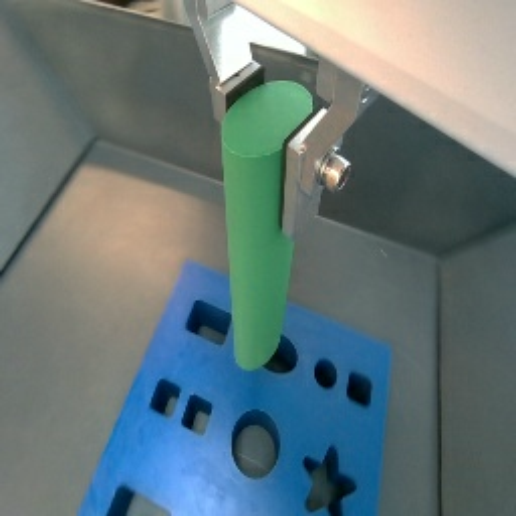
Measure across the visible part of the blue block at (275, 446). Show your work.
Physical span ≈ 22.7 cm
Opposite edges: (133, 387), (378, 489)
Span in pixels = sqrt((378 - 133)^2 + (489 - 387)^2) = 265 px
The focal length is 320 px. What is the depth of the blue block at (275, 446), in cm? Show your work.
Distance = focal length * physical span / span in pixels = 320 * 22.7 / 265 = 27.4 cm
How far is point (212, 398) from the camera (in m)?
0.29
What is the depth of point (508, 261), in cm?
34.3
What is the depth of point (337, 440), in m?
0.28
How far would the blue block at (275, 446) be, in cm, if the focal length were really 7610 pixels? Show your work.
Distance = focal length * physical span / span in pixels = 7610 * 22.7 / 265 = 651.9 cm
